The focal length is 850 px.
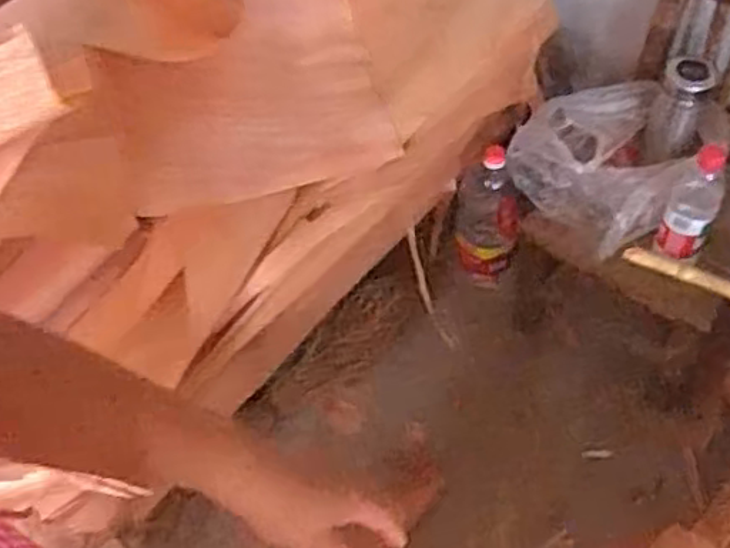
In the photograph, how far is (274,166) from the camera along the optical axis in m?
1.181

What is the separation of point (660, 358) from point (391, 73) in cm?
66.5

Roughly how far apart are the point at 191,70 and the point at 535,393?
2.749ft

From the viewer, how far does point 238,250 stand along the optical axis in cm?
111.1

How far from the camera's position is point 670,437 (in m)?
1.398

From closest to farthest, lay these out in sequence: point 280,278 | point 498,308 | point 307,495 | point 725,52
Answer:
point 307,495 → point 280,278 → point 725,52 → point 498,308

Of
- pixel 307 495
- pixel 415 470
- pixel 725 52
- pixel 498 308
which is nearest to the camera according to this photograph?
pixel 307 495

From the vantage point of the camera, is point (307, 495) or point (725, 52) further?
point (725, 52)

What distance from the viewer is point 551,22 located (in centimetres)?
135.3

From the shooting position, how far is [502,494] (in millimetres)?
1455

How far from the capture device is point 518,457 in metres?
1.486

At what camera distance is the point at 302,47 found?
4.449 ft

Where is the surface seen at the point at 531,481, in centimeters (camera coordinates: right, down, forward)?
(28.6, 35.6, 146.5)

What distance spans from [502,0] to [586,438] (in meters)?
0.752

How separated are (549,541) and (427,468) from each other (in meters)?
0.228

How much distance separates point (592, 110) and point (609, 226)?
0.193 metres

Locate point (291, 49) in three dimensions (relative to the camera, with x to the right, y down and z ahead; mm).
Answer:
(-118, -361, 1348)

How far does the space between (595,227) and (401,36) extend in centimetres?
43.5

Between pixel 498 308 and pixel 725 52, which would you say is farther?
pixel 498 308

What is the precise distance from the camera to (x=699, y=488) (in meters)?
1.341

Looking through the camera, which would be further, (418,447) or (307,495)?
(418,447)

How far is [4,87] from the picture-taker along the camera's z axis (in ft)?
2.573

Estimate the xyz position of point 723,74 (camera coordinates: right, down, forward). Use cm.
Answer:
(55.8, -31.0, 130.7)
